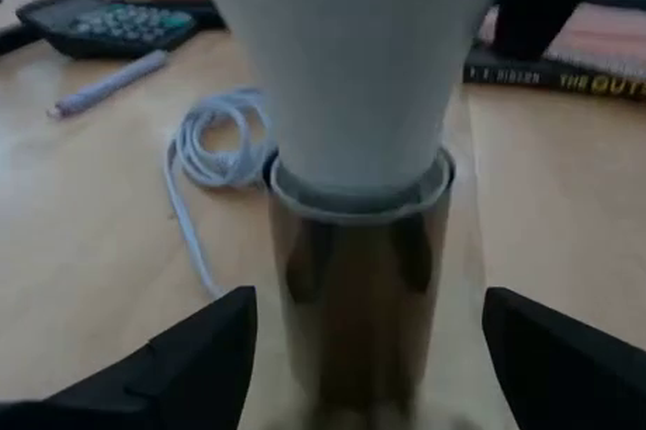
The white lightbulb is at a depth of 6 centimetres.
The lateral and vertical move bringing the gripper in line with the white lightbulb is 1 centimetre to the left and 6 centimetres up.
